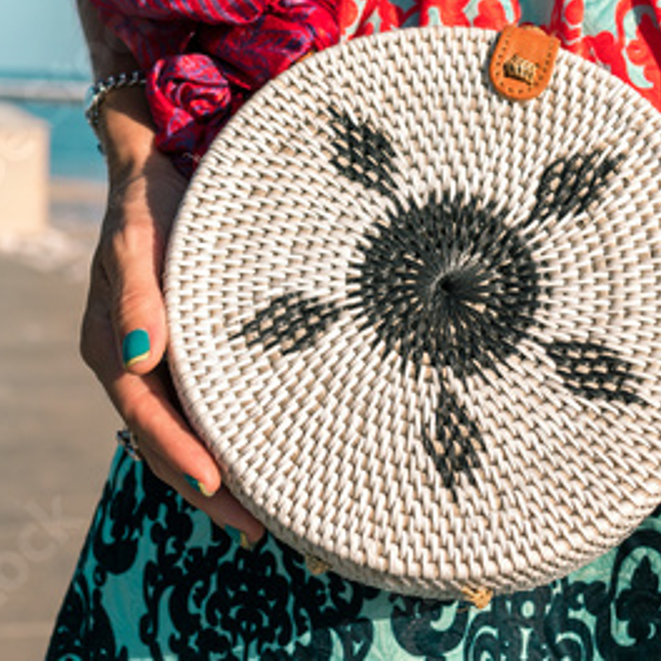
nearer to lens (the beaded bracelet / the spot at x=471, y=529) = spot at x=471, y=529
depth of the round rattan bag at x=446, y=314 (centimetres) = 69.7
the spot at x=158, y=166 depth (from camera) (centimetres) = 76.0
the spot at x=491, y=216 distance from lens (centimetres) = 70.6
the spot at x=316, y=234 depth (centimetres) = 70.5
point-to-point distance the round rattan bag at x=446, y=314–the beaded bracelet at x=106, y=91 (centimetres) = 18.3
